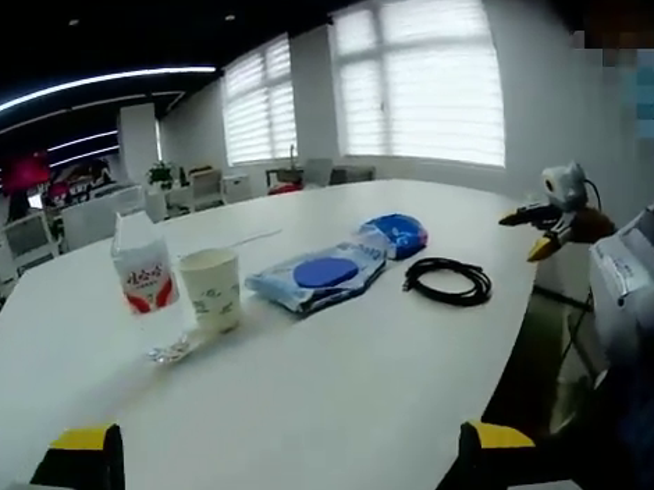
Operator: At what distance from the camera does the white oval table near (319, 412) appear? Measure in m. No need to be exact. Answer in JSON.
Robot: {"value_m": 0.20}
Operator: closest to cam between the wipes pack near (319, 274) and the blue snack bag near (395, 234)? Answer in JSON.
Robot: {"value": "wipes pack"}
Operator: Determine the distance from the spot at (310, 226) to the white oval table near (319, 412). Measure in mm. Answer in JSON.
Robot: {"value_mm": 585}
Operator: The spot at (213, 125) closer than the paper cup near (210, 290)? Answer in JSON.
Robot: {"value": false}
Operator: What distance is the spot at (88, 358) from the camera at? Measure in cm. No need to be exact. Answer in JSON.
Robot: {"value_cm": 24}
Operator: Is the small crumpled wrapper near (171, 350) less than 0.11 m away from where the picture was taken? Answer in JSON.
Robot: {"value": false}
